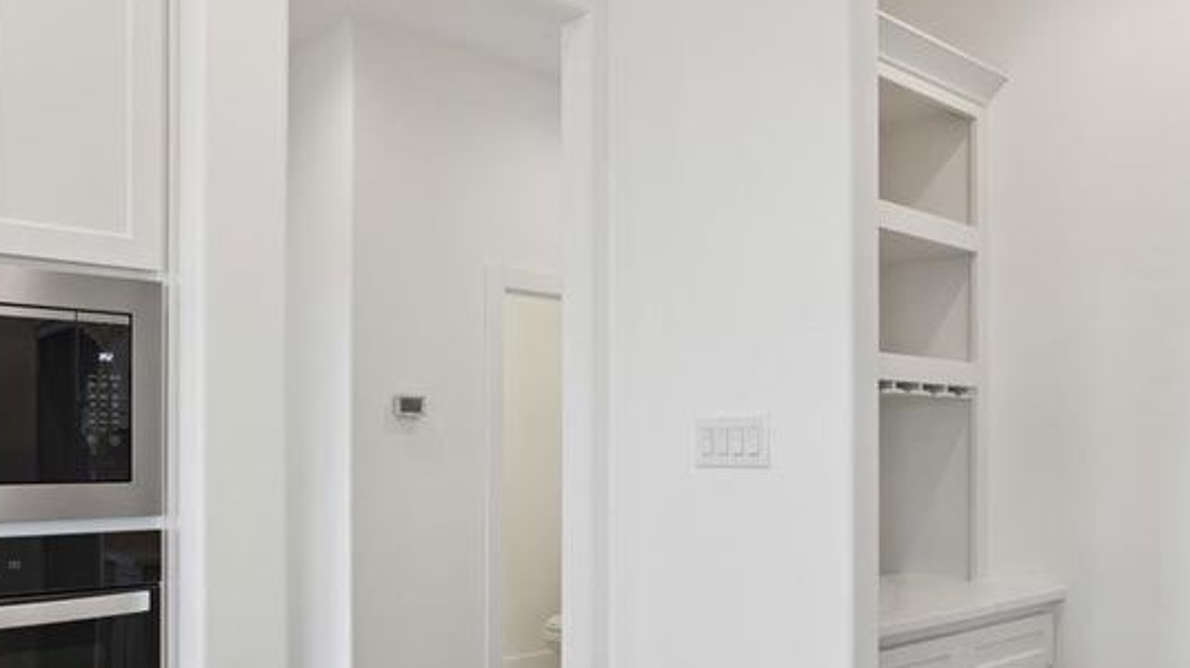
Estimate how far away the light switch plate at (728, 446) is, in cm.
245.1
